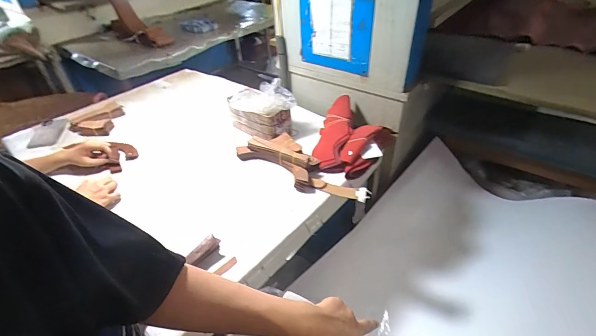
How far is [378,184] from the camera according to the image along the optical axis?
1025 millimetres

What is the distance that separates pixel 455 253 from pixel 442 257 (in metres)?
0.041

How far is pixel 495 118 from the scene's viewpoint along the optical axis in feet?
3.363

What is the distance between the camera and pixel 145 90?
1428mm

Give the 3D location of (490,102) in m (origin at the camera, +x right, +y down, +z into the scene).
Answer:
(0.599, -0.203, 0.988)

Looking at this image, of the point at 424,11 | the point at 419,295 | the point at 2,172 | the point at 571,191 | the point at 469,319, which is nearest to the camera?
the point at 2,172

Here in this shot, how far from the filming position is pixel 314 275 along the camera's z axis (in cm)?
117.2

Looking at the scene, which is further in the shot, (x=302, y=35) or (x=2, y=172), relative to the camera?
(x=302, y=35)

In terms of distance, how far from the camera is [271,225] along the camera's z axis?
41.97 inches

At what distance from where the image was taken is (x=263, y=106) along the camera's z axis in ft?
3.181

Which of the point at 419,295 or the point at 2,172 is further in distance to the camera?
the point at 419,295

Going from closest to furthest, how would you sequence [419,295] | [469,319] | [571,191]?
[469,319], [419,295], [571,191]

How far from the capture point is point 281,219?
3.437 feet

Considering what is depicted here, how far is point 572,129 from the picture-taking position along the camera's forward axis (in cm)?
95.1

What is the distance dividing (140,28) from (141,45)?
0.134m

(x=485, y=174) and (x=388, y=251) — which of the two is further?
(x=485, y=174)

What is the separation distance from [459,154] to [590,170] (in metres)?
0.377

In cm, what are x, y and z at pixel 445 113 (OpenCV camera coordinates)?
(50.6, -18.7, 108.9)

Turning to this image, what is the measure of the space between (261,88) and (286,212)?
15.98 inches

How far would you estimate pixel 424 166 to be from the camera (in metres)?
1.205

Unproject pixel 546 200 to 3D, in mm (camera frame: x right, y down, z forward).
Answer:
(826, 108, 1054)

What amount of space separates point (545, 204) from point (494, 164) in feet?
0.681

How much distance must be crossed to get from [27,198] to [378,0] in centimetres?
75.2
